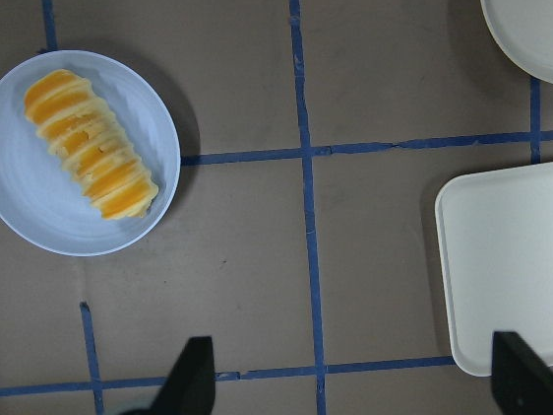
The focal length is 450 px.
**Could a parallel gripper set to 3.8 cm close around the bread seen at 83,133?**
no

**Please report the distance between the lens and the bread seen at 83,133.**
about 42.0 cm

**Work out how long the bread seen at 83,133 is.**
about 15.5 cm

